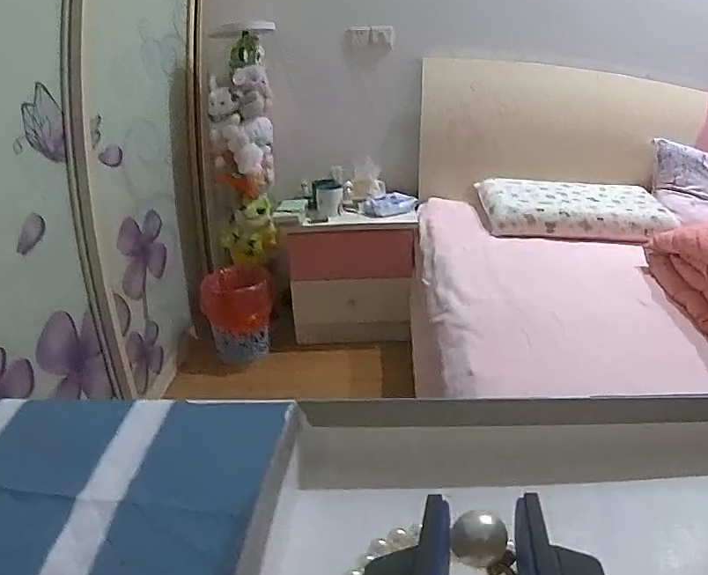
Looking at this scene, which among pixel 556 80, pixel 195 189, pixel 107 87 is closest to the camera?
pixel 107 87

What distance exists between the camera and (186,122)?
198.1 cm

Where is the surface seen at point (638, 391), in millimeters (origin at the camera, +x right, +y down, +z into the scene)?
(496, 174, 841)

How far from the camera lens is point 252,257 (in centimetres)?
201.9

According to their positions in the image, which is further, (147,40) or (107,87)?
(147,40)

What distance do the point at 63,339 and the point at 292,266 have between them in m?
0.876

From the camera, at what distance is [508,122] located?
1.938 meters

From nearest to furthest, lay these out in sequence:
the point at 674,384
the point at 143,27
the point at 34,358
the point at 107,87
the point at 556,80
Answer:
the point at 674,384, the point at 34,358, the point at 107,87, the point at 143,27, the point at 556,80

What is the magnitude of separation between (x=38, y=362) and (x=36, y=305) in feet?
0.419

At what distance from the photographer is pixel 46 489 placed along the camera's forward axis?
251 mm

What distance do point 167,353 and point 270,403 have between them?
1648 millimetres

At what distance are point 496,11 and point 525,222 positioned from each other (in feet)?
2.986

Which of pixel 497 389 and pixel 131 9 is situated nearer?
pixel 497 389

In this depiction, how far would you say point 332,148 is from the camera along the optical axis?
6.839ft

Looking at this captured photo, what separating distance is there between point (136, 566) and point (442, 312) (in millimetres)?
1065

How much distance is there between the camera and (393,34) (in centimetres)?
192.4

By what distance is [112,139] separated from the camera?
1434 mm

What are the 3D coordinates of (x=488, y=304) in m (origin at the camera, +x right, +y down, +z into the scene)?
(0.300, 0.036, 1.191)

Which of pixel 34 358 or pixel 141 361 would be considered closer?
pixel 34 358

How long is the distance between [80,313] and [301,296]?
2.711 ft

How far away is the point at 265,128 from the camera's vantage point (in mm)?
1924

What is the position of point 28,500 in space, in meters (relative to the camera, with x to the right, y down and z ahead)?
(-0.187, 0.103, 0.243)

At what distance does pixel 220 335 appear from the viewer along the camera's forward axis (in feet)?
6.163
